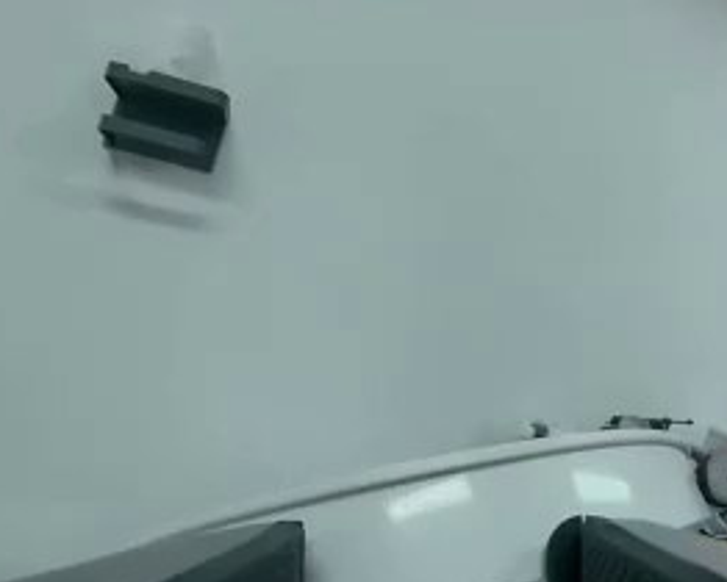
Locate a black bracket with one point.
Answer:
(165, 120)

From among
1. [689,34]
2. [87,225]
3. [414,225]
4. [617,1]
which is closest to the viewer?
[87,225]

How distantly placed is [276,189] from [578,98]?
0.685 meters

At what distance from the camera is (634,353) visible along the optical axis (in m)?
0.933

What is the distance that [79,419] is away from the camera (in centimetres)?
60.8

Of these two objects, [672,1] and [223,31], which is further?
[672,1]

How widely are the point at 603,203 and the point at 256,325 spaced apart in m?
0.789

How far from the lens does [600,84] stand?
83.5 cm

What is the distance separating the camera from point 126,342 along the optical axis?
62.4 cm

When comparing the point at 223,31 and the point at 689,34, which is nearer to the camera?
the point at 223,31

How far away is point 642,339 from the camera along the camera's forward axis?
36.92 inches

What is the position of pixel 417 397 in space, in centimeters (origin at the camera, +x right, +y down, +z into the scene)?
(9.9, 20.2, 76.7)

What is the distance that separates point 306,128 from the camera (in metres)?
0.675

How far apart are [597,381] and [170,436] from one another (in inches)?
36.36

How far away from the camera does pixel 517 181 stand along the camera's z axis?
0.791 metres

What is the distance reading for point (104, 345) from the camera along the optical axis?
24.20 inches

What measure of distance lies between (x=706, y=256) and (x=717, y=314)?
0.710ft

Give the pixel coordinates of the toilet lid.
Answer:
(475,522)

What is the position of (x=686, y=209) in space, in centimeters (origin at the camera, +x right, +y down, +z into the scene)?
(89.5, -25.2, 95.7)
